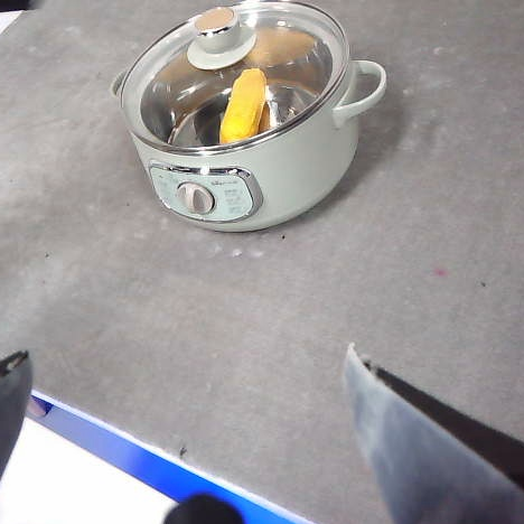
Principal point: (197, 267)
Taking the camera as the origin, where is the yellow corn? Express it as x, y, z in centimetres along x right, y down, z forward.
4.9, -16.3, 50.8

